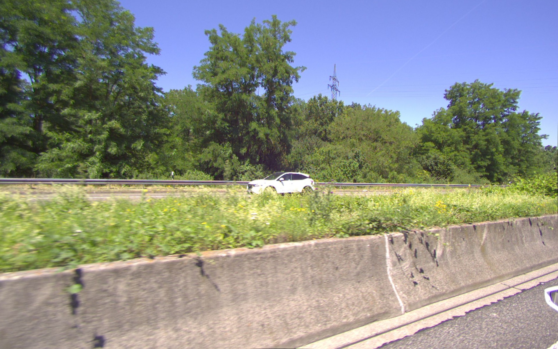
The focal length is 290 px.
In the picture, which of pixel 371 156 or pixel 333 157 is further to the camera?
pixel 371 156

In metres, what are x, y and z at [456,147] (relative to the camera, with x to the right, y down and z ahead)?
(32.44, -5.29, 53.02)

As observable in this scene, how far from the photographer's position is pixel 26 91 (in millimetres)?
18866

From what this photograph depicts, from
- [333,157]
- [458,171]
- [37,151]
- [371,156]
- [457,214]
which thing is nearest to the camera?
[457,214]

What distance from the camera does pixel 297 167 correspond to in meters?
31.4

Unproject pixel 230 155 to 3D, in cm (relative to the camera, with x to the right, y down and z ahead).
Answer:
(-475, -192, 2693)

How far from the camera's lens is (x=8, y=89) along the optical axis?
19.3 meters

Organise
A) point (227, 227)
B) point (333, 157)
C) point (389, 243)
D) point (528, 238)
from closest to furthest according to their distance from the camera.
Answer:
point (227, 227)
point (389, 243)
point (528, 238)
point (333, 157)

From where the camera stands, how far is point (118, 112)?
22.4 meters

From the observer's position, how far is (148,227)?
2.64 meters

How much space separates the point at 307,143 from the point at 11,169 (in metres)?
53.3

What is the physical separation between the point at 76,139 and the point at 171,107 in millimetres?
9576

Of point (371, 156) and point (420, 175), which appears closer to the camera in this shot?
point (371, 156)

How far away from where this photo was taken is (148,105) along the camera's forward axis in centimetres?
2361

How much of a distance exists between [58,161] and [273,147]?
1936cm

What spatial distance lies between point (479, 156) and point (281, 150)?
1517 inches

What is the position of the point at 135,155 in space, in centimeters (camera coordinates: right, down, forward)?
(-1332, -182, 2613)

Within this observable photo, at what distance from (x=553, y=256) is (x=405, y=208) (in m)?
3.72

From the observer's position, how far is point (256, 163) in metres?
27.4

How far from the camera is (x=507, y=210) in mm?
5505

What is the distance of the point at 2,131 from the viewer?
18264mm

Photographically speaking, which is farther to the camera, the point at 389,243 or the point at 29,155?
the point at 29,155

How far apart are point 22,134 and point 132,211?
21.8m
